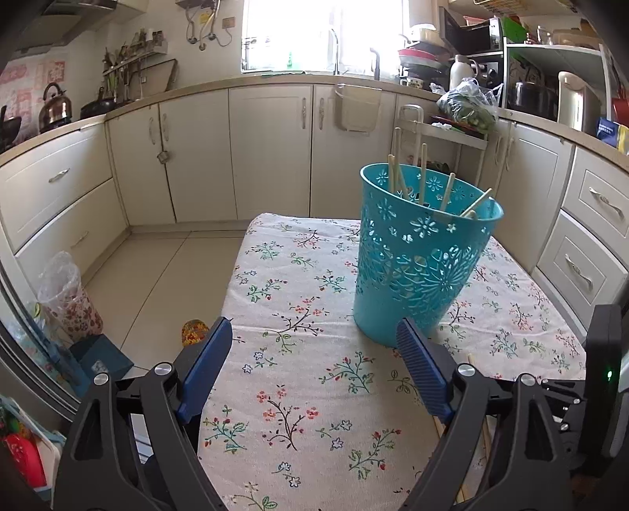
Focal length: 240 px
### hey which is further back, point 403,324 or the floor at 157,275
the floor at 157,275

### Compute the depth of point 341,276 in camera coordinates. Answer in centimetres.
approx. 32.4cm

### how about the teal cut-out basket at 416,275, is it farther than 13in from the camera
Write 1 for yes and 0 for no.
0

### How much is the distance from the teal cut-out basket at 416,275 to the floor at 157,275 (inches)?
approx. 43.5in

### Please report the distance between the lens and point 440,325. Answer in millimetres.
approx. 254mm

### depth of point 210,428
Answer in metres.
approx. 0.148m

